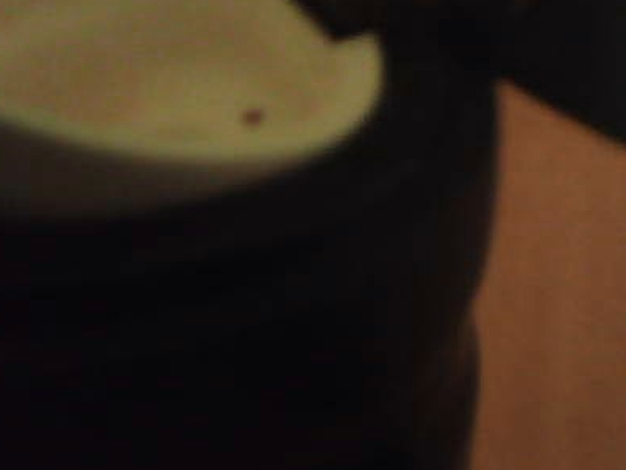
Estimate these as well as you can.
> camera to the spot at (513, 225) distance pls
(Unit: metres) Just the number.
0.338
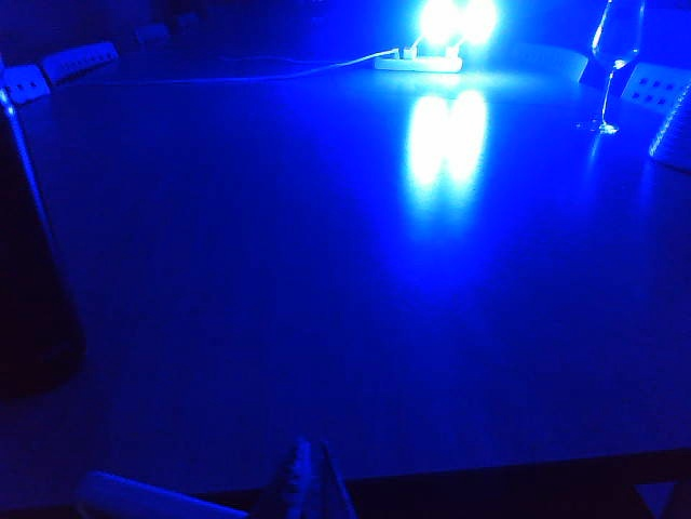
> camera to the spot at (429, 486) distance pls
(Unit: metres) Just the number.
0.255
